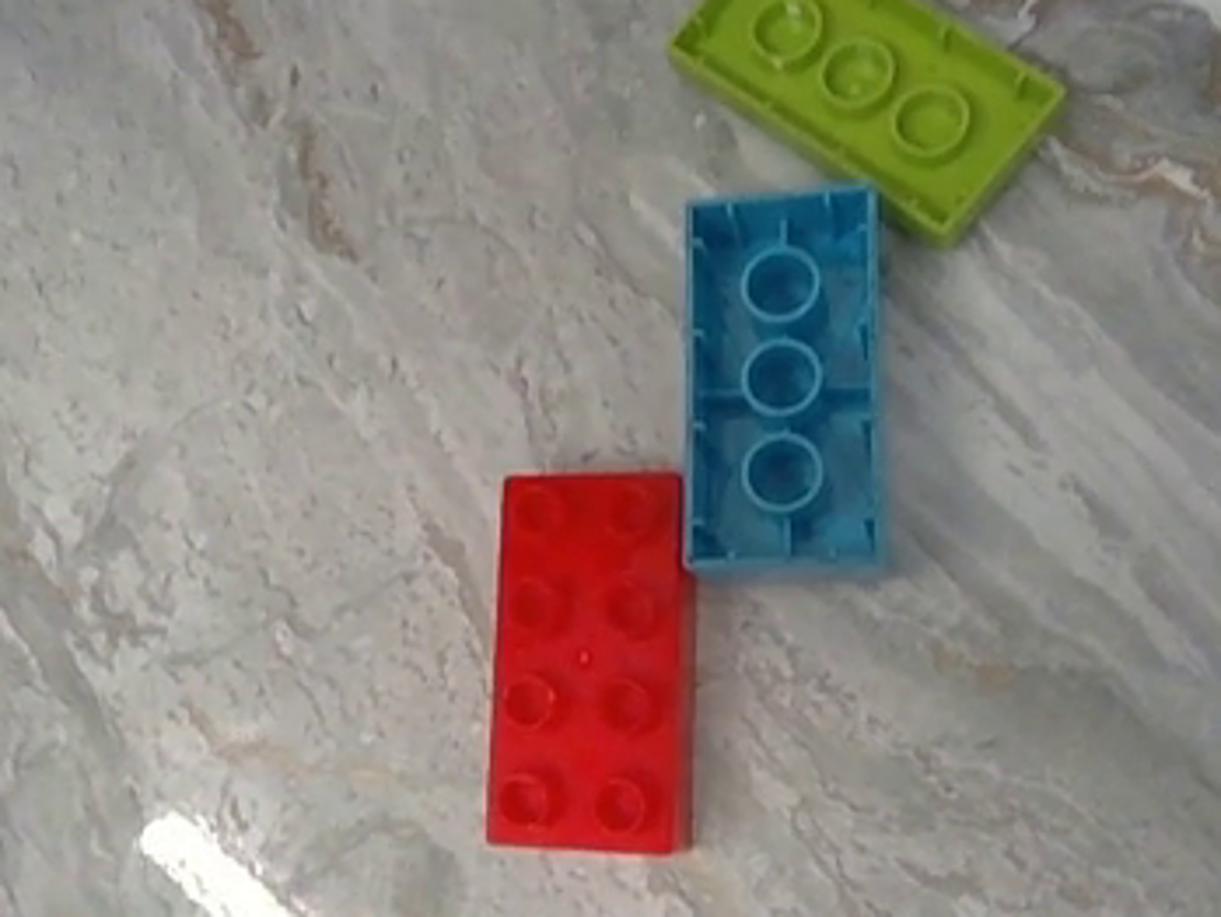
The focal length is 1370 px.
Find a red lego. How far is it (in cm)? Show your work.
Pixel: (589, 659)
Edges: (587, 850), (599, 473)
Size in pixels = √((599 - 587)² + (850 - 473)²) = 377 px
Real size ≈ 6.3 cm
Depth = focal length · real size / size in pixels = 1370 · 6.3 / 377 = 22.9 cm
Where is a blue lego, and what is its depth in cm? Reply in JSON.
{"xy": [788, 379], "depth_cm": 23.1}
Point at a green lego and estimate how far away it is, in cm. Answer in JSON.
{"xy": [869, 75], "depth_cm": 24.3}
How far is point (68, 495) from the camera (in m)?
0.29
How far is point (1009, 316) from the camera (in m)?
0.24
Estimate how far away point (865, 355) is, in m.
0.22
